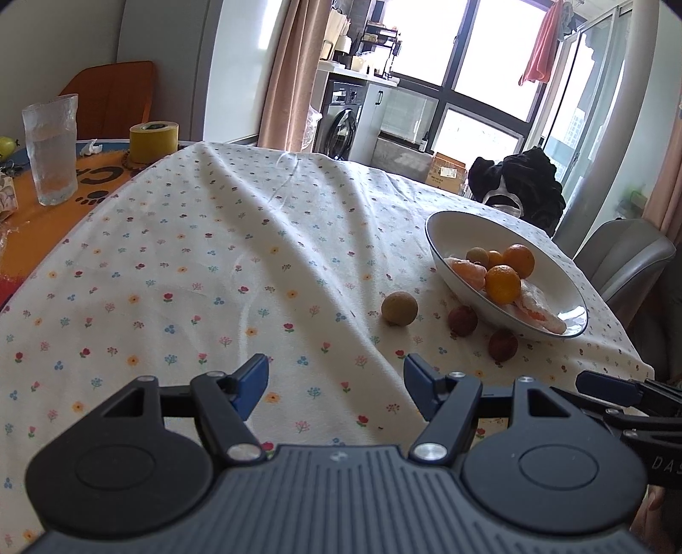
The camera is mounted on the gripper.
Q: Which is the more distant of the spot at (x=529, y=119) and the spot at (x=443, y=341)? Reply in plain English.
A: Checking the spot at (x=529, y=119) against the spot at (x=443, y=341), the farther from the camera turns out to be the spot at (x=529, y=119).
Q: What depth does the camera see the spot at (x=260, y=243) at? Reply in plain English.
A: The photo places the spot at (x=260, y=243) at a depth of 270 mm.
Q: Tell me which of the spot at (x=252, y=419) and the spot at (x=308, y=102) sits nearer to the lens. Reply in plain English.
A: The nearer to the camera, of the spot at (x=252, y=419) and the spot at (x=308, y=102), is the spot at (x=252, y=419).
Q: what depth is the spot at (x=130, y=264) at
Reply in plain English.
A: The z-distance from the camera to the spot at (x=130, y=264) is 212 mm.
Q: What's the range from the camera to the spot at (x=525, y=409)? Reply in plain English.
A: The estimated depth of the spot at (x=525, y=409) from the camera is 66 mm.
